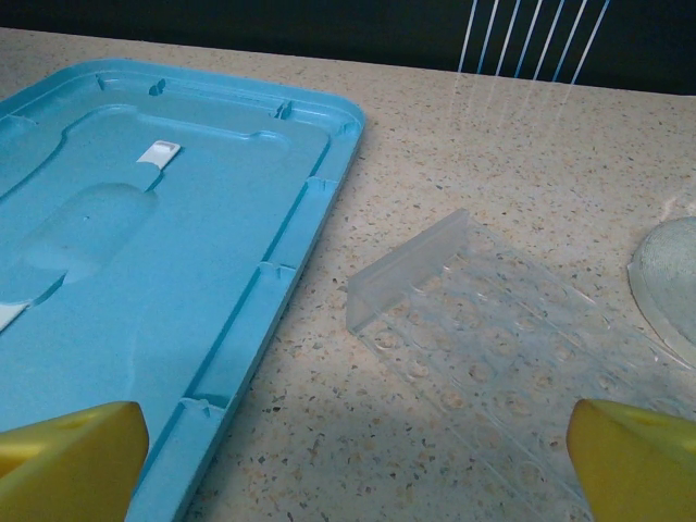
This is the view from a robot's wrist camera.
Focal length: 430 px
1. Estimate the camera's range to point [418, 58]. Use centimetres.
roughly 41.5 centimetres
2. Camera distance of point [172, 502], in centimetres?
roughly 14.2 centimetres
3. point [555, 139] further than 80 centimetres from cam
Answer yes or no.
no
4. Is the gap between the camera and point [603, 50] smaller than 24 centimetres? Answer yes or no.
no
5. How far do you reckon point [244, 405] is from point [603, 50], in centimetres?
roughly 43.2 centimetres
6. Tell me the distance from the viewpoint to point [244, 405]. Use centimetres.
roughly 17.2 centimetres
